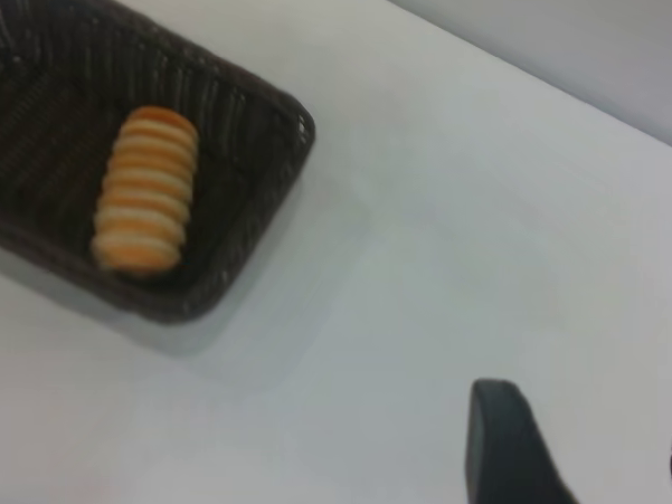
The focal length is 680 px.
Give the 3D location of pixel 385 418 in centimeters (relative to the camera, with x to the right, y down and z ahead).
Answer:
(3.8, 12.8, 52.2)

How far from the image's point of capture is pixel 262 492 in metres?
0.483

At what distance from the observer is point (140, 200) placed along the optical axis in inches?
19.16

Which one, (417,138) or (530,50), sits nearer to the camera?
(417,138)

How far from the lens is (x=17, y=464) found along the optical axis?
459 millimetres

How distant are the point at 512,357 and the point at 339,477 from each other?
176 millimetres

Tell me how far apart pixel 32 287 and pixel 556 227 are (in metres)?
0.442

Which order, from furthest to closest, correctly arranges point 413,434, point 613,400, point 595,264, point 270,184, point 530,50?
point 530,50 → point 595,264 → point 613,400 → point 413,434 → point 270,184

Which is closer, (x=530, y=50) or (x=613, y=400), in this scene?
(x=613, y=400)

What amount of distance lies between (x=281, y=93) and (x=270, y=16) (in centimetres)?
18.3

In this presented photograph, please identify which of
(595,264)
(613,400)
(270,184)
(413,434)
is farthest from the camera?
(595,264)

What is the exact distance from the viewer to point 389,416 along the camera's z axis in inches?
20.58

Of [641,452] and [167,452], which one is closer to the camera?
[167,452]

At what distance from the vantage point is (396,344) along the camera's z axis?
0.546 meters

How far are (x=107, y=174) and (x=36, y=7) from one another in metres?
0.148

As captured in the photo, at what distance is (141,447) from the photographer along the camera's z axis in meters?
0.478

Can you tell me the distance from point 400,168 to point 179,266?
0.711 feet

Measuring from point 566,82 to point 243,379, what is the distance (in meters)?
0.444

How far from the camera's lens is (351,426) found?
0.514m

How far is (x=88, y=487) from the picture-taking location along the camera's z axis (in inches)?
18.19

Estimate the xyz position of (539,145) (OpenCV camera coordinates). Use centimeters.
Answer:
(19.3, -10.1, 65.3)

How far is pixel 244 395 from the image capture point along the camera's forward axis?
1.663ft

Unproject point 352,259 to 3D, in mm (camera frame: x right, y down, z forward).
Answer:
(14, 7, 568)
